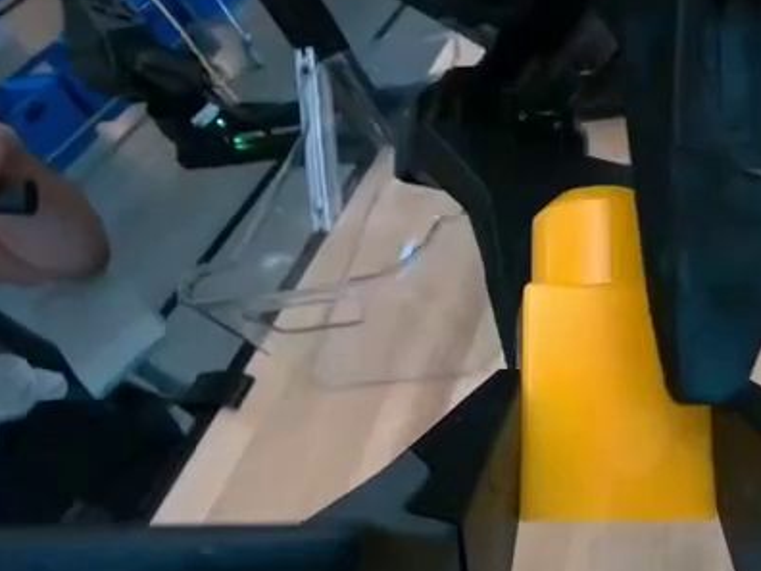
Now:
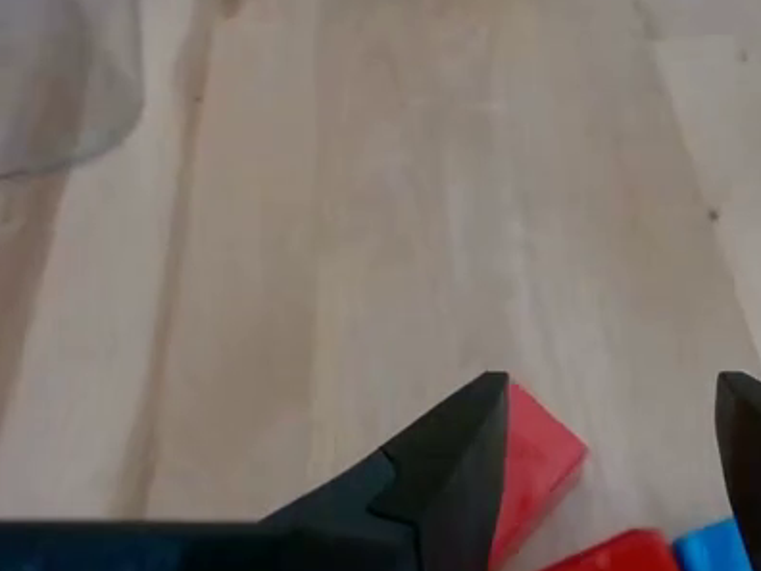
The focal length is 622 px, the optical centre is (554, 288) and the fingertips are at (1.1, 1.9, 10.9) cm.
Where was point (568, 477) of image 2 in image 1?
out of view
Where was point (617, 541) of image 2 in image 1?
out of view
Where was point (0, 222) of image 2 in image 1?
[419, 407]
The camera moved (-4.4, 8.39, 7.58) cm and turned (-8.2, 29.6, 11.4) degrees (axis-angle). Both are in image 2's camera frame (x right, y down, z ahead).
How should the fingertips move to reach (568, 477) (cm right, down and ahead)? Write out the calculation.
Same point in image 1: out of view, so can't triangulate
Depth ≈ 15.6 cm
Right of the camera = (x − centre x) × depth / focal length = (568 − 554) × 15.6 / 622 = 0.4 cm
Down from the camera = (y − centre y) × depth / focal length = (477 − 288) × 15.6 / 622 = 4.7 cm
From the fingertips = (right, down, depth) − fingertips = (0.4, 4.7, 15.6) − (1.1, 1.9, 10.9) = (-0.7, 2.8, 4.7) cm
Between the fingers? no
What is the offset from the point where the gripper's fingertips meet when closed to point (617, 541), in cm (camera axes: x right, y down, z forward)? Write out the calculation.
Same point in image 1: out of view, so can't triangulate
Depth ≈ 14.4 cm
Right of the camera = (x − centre x) × depth / focal length = (617 − 554) × 14.4 / 622 = 1.5 cm
Down from the camera = (y − centre y) × depth / focal length = (541 − 288) × 14.4 / 622 = 5.9 cm
From the fingertips = (right, down, depth) − fingertips = (1.5, 5.9, 14.4) − (1.1, 1.9, 10.9) = (0.4, 4.0, 3.5) cm
Between the fingers? no
